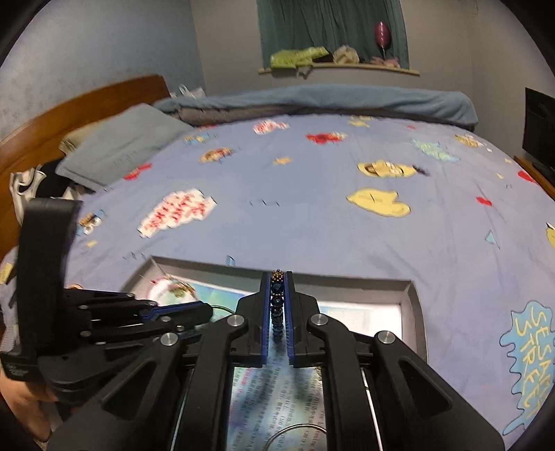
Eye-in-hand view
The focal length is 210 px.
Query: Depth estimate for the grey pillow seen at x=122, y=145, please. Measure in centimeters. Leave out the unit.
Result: 71.6
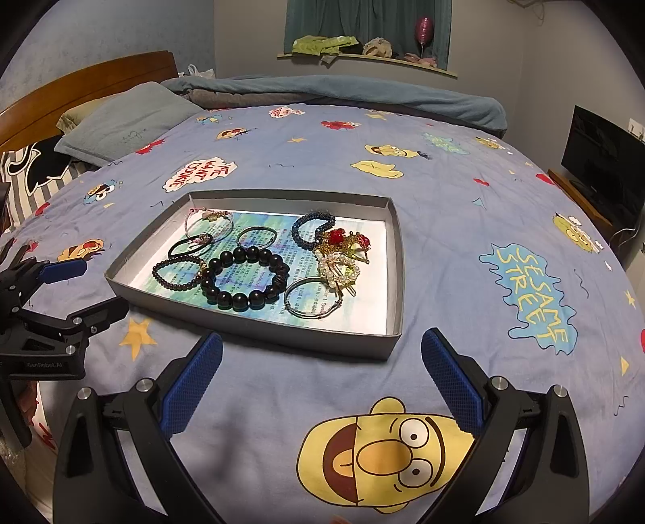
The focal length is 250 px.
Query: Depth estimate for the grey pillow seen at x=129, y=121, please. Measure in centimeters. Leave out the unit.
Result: 66.0
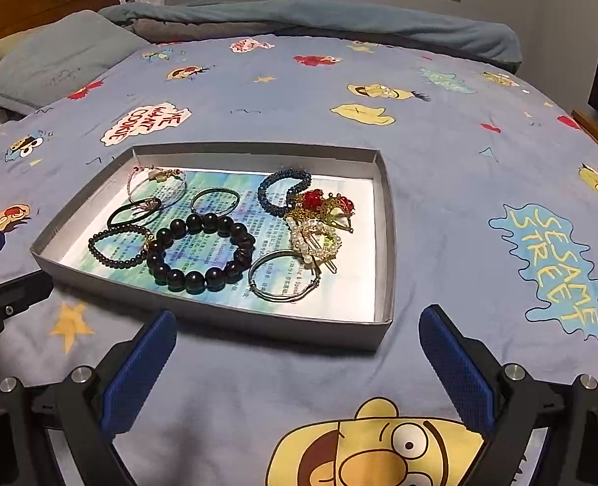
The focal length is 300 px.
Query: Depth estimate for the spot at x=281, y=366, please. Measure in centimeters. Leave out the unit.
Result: 16.9
